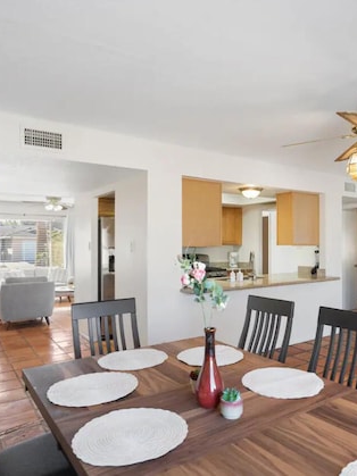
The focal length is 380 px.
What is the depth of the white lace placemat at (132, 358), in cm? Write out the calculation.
Endpoints: (98, 364), (167, 355)
Actual size ~ 36.2 cm
Size in pixels = sqrt((167 - 98)**2 + (364 - 355)**2) = 70 px
Depth = focal length * actual size / size in pixels = 380 * 36.2 / 70 = 196.5 cm
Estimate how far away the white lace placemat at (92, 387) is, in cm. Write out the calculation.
Endpoints: (46, 397), (138, 380)
Actual size ~ 38.8 cm
Size in pixels = sqrt((138 - 46)**2 + (397 - 380)**2) = 94 px
Depth = focal length * actual size / size in pixels = 380 * 38.8 / 94 = 156.9 cm
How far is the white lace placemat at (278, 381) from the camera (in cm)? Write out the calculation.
Endpoints: (241, 380), (324, 385)
Actual size ~ 36.4 cm
Size in pixels = sqrt((324 - 241)**2 + (385 - 380)**2) = 83 px
Depth = focal length * actual size / size in pixels = 380 * 36.4 / 83 = 166.7 cm
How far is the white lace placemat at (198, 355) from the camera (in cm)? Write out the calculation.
Endpoints: (176, 356), (244, 355)
Actual size ~ 36.0 cm
Size in pixels = sqrt((244 - 176)**2 + (356 - 355)**2) = 68 px
Depth = focal length * actual size / size in pixels = 380 * 36.0 / 68 = 201.2 cm
